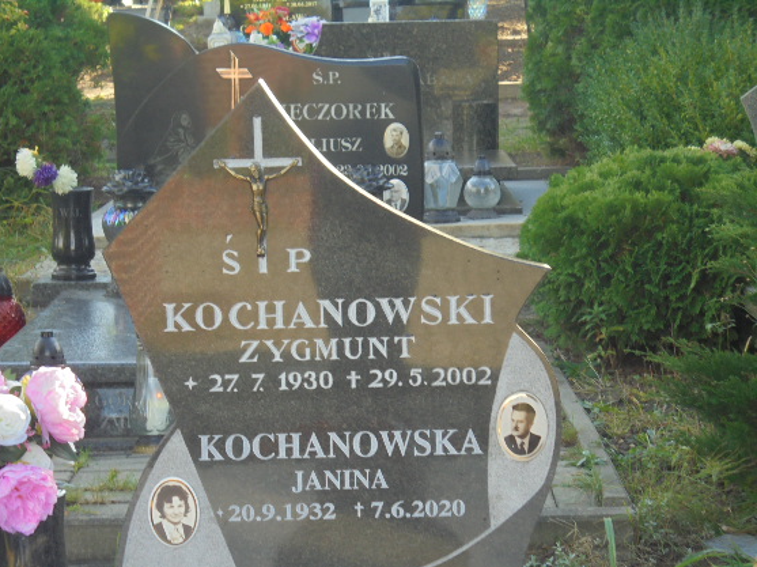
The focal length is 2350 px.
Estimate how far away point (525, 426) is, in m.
4.115
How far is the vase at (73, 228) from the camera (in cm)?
780.0
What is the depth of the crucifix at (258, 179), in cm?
407.0
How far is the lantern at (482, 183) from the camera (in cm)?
855.0
